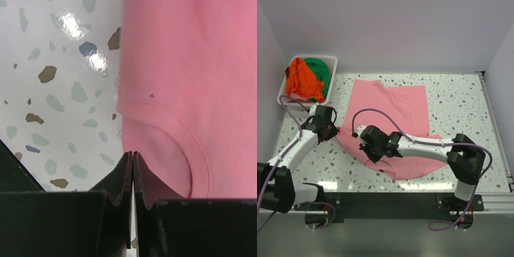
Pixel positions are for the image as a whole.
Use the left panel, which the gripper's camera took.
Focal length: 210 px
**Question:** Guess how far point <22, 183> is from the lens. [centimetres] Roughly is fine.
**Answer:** 23 cm

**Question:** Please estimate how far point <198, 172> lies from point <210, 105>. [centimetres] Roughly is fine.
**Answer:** 6 cm

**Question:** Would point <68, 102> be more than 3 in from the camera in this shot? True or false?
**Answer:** true

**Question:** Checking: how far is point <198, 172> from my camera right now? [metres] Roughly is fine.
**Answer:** 0.20 m

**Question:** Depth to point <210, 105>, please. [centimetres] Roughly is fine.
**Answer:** 18 cm

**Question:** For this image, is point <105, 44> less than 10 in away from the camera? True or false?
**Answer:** true

